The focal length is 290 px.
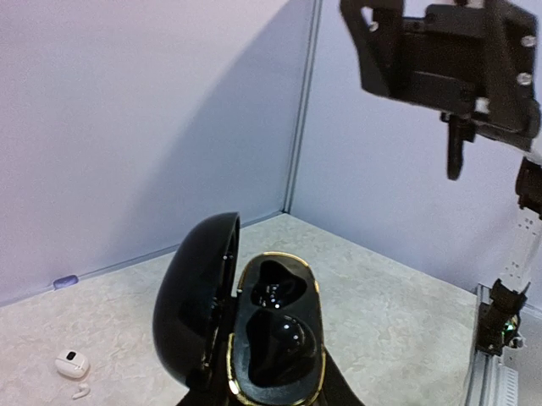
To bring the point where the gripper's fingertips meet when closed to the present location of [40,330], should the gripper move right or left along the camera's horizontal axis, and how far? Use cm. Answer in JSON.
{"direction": "left", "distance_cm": 40.1}

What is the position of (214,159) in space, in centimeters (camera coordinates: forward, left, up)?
(75.8, 14.4, 10.7)

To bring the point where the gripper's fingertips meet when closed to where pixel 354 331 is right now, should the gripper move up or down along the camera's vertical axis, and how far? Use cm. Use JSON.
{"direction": "down", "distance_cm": 20.6}

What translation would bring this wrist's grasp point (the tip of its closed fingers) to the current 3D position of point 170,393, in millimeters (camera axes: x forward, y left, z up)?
(239, 140, -226)

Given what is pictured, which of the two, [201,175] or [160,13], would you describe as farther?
[201,175]

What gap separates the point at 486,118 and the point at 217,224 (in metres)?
0.155

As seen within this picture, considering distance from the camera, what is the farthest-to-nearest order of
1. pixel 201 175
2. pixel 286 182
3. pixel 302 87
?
pixel 286 182
pixel 302 87
pixel 201 175

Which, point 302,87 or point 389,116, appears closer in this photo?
point 389,116

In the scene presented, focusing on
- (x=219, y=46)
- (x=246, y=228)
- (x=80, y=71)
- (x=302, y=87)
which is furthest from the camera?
(x=302, y=87)

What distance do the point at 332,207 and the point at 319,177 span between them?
4.55 inches

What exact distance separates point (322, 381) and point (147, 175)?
2.073 ft

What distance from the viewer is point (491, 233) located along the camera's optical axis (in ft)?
2.107

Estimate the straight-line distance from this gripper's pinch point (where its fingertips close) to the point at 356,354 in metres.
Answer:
0.449

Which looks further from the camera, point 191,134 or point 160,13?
point 191,134

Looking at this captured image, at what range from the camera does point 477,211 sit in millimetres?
665

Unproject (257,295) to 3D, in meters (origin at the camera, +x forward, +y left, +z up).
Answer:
(0.077, 0.003, -0.027)

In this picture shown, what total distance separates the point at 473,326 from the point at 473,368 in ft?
0.482

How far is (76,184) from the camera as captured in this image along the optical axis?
1.599 ft

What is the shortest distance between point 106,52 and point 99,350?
1.756ft

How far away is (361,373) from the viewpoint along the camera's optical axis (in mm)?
408

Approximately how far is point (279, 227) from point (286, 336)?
2.794 feet

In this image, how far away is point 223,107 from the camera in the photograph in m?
0.722

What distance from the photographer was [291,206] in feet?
3.632

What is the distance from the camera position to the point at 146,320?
18.05 inches

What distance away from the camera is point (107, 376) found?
1.076ft

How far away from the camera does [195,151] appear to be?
70.1cm

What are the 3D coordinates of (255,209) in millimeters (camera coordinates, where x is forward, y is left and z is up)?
(966, 45, -34)
